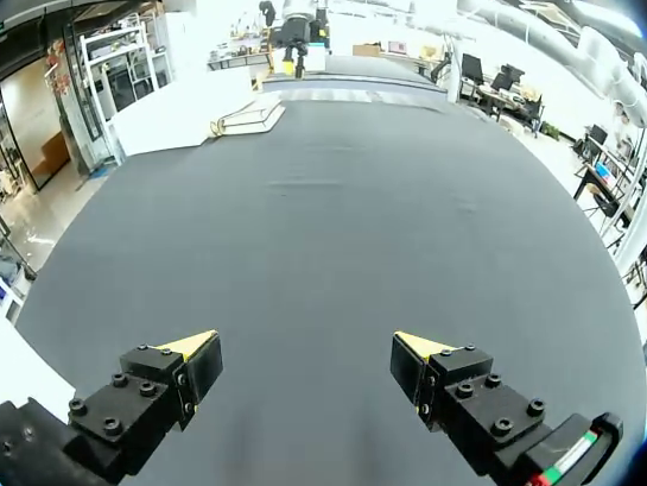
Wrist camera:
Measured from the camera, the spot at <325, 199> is 386 millimeters away.
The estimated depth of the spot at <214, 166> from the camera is 470 millimeters.
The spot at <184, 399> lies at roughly 65 millimeters from the camera.
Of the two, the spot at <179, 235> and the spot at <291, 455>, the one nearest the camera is the spot at <291, 455>.
